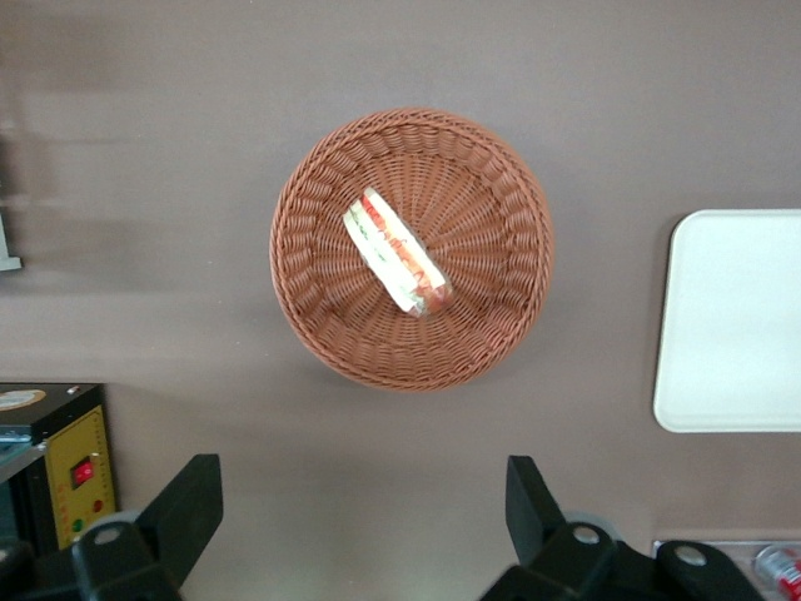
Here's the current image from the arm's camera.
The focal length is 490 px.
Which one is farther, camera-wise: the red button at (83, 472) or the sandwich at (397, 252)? The red button.
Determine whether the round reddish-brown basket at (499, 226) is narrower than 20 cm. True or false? False.
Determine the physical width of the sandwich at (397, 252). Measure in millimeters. About 52 mm.
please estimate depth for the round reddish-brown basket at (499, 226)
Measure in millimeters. About 536 mm.
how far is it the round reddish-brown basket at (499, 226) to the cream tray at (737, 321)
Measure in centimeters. About 31 cm.
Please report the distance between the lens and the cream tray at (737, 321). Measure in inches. About 22 in.
